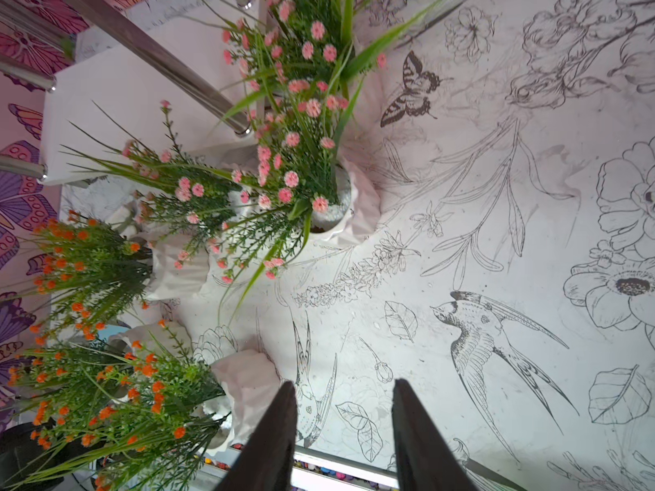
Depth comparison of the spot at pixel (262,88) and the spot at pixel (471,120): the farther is the spot at pixel (471,120).
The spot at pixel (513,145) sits 0.276m from the camera.
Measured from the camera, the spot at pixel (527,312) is 0.262m away.
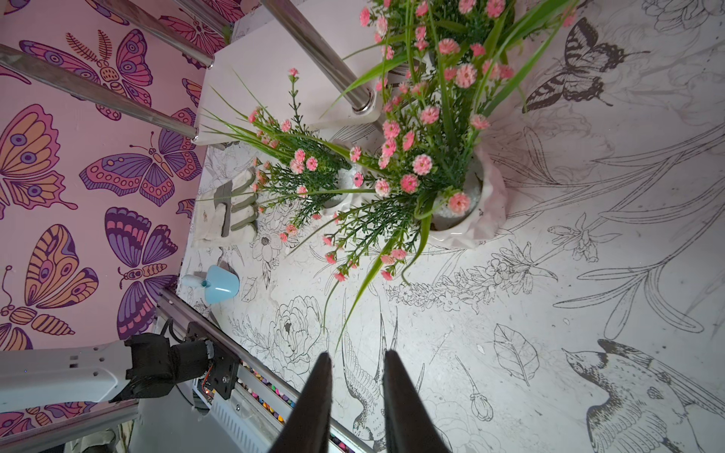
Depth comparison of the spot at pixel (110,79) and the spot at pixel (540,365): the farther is the spot at pixel (110,79).
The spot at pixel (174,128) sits 0.540m from the camera.
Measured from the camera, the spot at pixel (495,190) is 0.200m away.
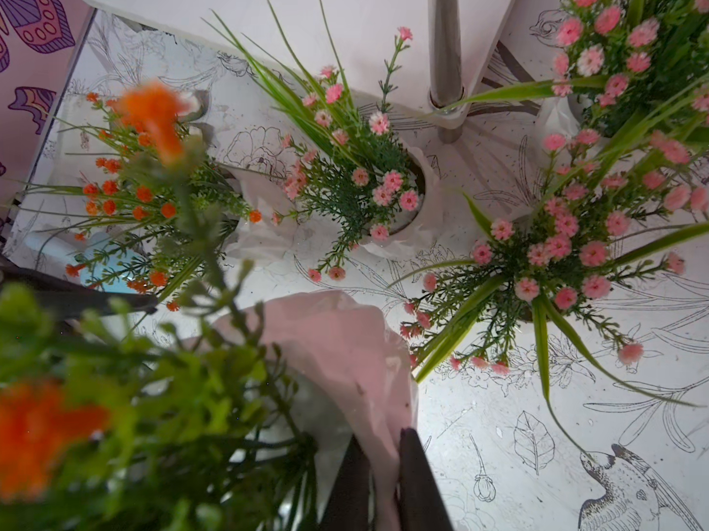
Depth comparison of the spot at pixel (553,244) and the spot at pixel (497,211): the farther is the spot at pixel (497,211).
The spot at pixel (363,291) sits 0.343m from the camera.
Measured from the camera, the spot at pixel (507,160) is 0.304m away.
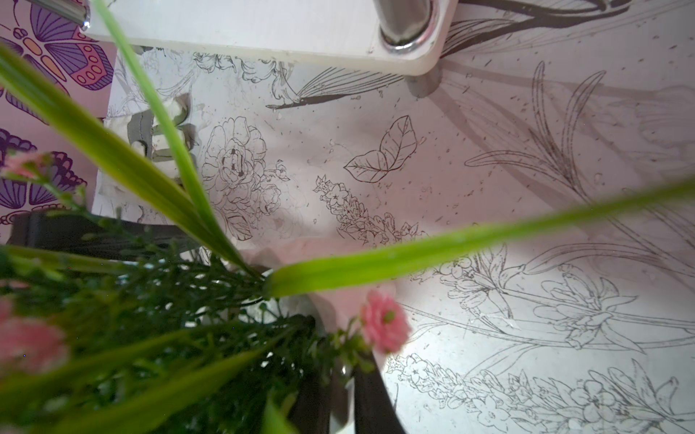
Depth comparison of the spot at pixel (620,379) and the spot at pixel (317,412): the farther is the spot at pixel (620,379).
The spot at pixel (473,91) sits 0.174m from the camera.
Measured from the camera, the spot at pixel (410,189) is 0.193m away.
